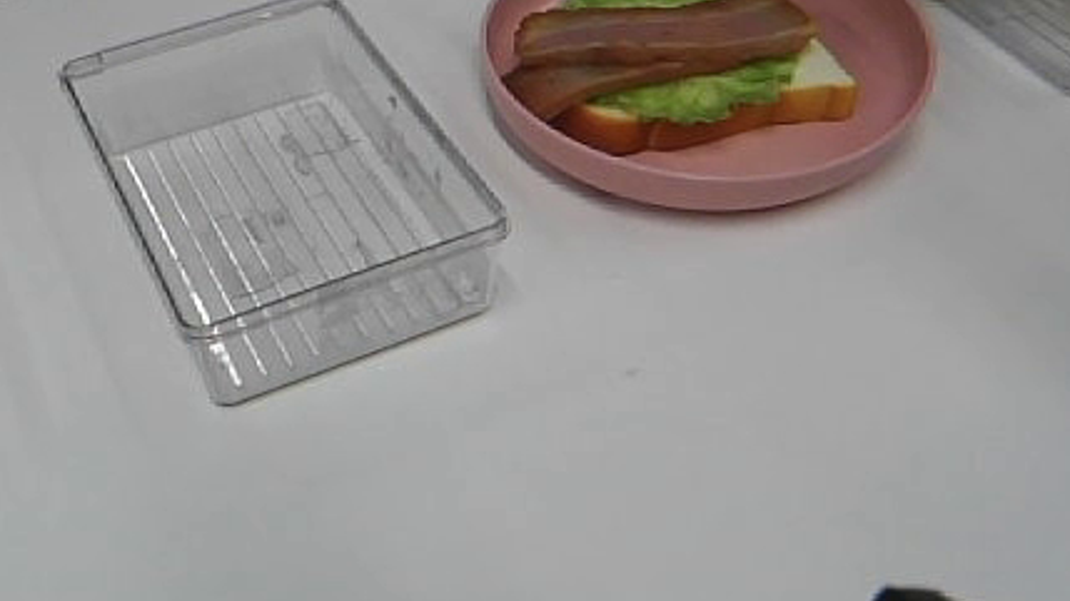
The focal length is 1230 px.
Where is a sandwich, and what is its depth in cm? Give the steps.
Location: (657, 61)
Endpoints: (504, 75), (824, 44)
Span in pixels = √((824 - 504)² + (75 - 44)²) = 321 px
Physical span ≈ 15.1 cm
Depth = focal length · physical span / span in pixels = 1230 · 15.1 / 321 = 57.9 cm
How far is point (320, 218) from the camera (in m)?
0.55
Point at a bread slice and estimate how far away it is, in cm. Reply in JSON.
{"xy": [821, 93], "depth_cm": 56.2}
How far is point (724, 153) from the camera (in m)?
0.56
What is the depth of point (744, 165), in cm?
55.5
